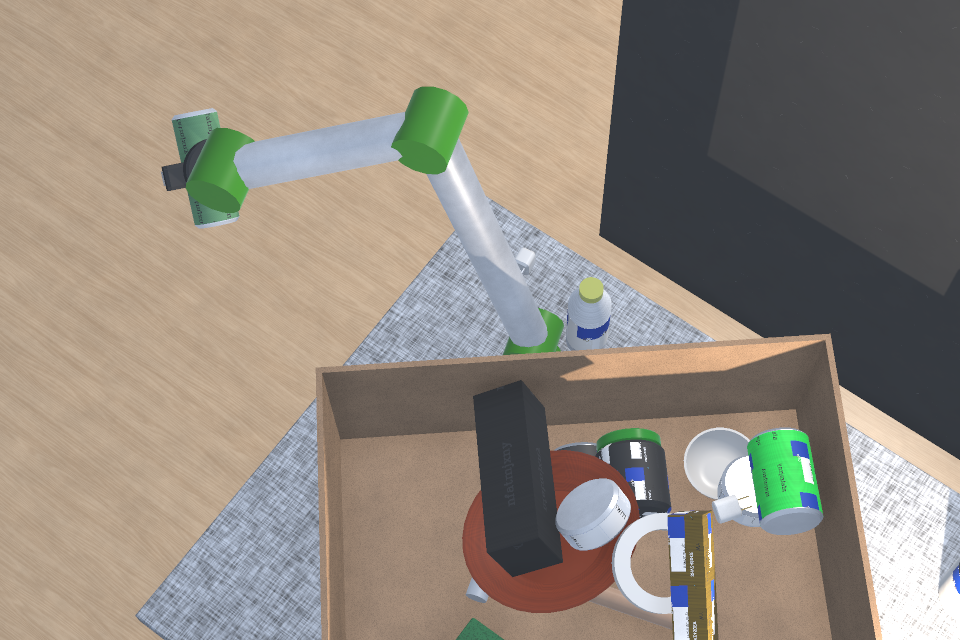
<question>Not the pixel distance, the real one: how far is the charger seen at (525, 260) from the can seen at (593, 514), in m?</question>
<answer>Approximately 0.44 metres</answer>
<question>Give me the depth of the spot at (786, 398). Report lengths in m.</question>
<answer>Approximately 2.03 metres</answer>
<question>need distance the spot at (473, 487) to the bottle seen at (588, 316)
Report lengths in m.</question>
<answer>Approximately 0.26 metres</answer>
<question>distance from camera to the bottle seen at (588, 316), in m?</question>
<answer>Approximately 2.01 metres</answer>
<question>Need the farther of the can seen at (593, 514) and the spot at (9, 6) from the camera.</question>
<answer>The spot at (9, 6)</answer>
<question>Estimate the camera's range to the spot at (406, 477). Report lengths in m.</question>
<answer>Approximately 2.04 metres</answer>
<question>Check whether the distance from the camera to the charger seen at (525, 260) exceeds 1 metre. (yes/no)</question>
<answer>Yes</answer>
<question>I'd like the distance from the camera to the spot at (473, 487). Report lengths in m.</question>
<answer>Approximately 2.03 metres</answer>
